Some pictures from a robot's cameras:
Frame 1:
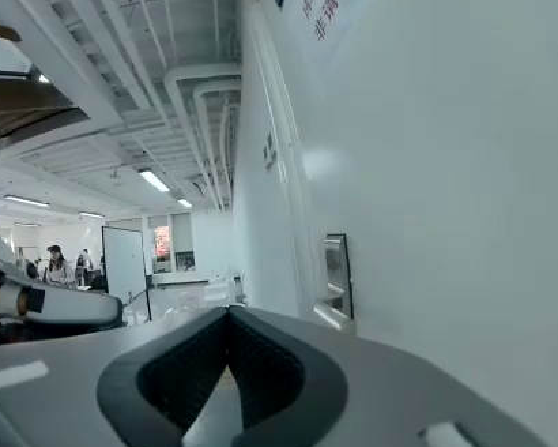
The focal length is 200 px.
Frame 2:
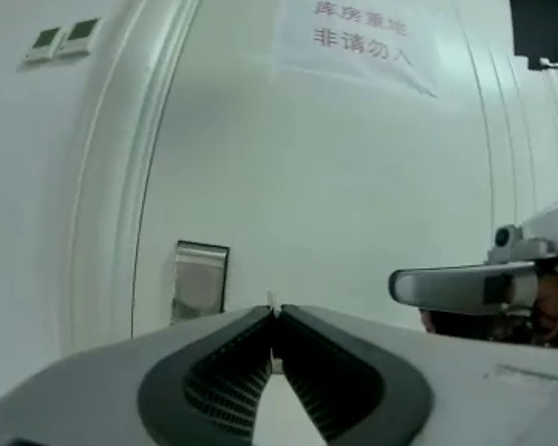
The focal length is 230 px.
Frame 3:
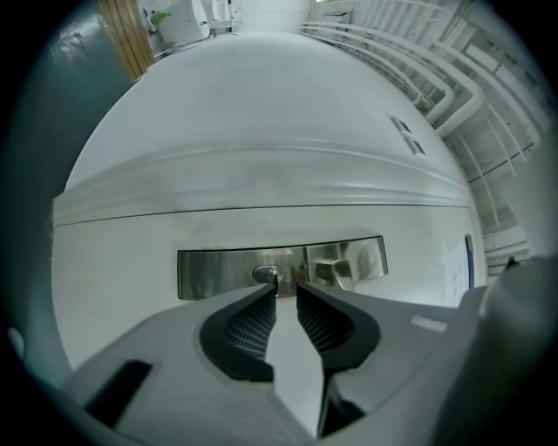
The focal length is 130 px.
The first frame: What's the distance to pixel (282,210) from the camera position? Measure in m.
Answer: About 0.76 m from the camera.
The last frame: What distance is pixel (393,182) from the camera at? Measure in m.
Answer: Depth: 0.24 m.
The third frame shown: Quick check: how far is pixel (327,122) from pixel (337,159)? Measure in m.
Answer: 0.10 m
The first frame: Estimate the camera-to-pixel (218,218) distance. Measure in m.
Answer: Estimated at 4.23 m.
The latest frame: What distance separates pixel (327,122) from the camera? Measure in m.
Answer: Its depth is about 0.22 m.
